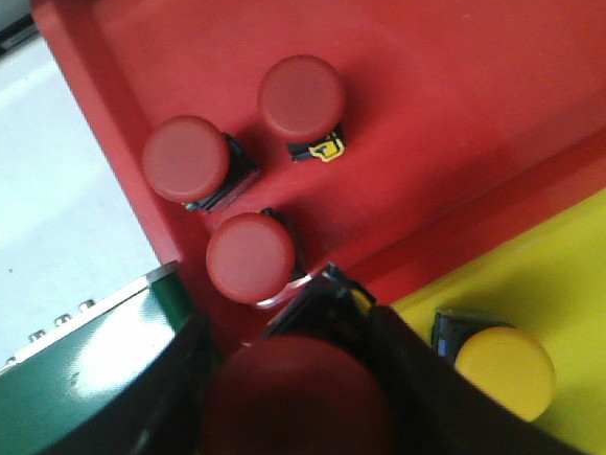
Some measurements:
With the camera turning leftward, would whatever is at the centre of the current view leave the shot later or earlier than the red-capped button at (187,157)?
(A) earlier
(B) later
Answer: (A)
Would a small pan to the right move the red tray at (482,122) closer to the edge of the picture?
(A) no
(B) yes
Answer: (A)
